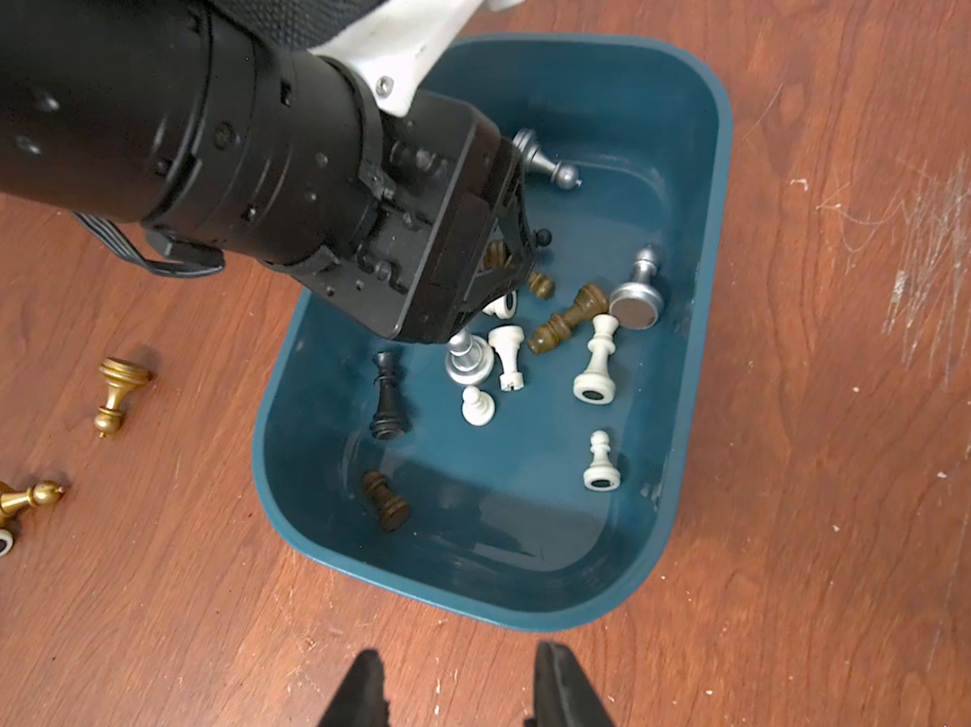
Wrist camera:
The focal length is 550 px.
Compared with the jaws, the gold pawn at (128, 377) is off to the left.
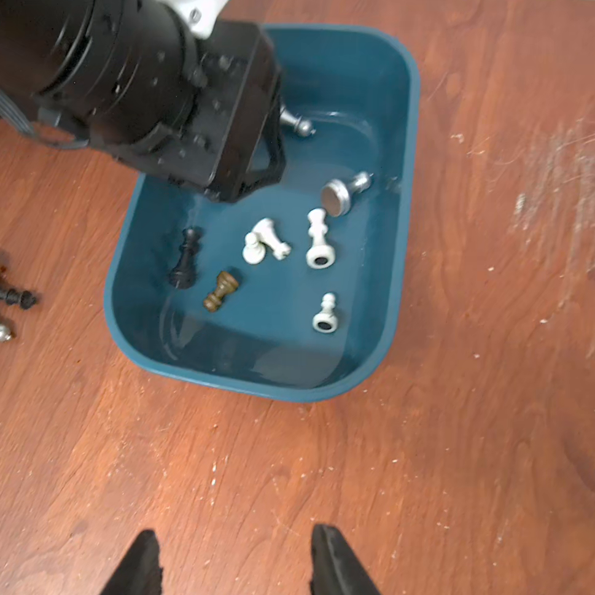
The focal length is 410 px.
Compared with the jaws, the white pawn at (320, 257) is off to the right.
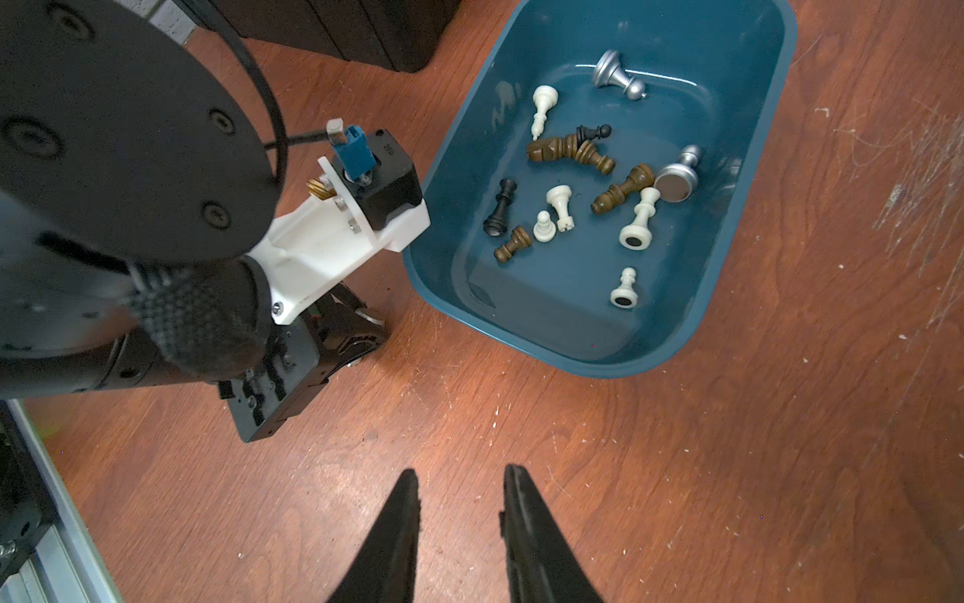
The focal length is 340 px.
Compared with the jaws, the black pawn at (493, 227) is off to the right.
